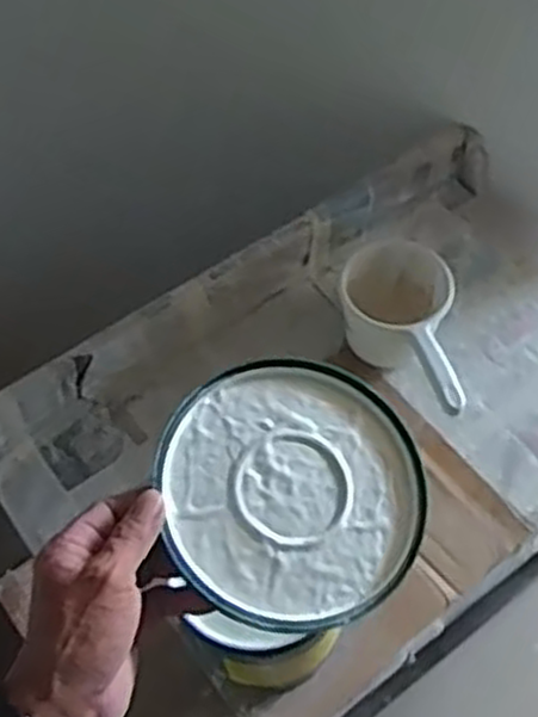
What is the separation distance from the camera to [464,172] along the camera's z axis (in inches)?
50.58

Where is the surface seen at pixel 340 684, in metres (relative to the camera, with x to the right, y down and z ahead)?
(0.078, 0.353, 0.975)

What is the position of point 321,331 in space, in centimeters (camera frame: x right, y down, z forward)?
(7.5, -3.9, 127.0)

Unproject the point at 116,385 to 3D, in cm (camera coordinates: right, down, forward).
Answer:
(-19.2, 3.4, 113.3)

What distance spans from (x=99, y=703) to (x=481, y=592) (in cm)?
64.5

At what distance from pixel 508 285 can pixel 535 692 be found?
2.251ft

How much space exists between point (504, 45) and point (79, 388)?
0.727 metres

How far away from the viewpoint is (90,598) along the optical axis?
0.472 m

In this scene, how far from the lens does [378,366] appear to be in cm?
116.8

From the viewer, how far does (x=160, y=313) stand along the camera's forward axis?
43.74 inches

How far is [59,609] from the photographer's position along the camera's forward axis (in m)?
0.470

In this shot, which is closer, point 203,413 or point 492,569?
point 203,413

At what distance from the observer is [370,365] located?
1.173m

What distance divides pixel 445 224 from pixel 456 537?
0.470m

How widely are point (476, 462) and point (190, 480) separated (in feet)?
2.060

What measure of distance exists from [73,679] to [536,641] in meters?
1.186

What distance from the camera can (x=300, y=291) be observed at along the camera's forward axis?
48.73 inches

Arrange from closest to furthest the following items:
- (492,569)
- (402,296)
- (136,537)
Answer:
(136,537), (492,569), (402,296)

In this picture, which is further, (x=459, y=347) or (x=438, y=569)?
(x=459, y=347)

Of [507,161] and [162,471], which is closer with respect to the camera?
[162,471]

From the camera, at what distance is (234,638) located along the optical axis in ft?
2.611

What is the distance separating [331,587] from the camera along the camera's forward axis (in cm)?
54.1

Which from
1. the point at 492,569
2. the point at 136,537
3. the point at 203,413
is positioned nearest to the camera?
the point at 136,537
